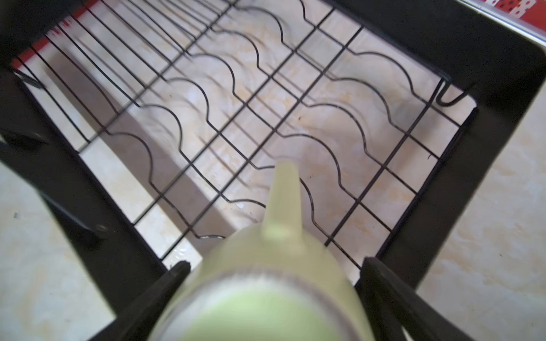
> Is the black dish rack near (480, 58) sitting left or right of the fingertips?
Right, that's it.
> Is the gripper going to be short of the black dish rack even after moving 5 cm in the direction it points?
Yes.
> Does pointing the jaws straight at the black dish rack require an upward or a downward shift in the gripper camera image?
Up, in the image.
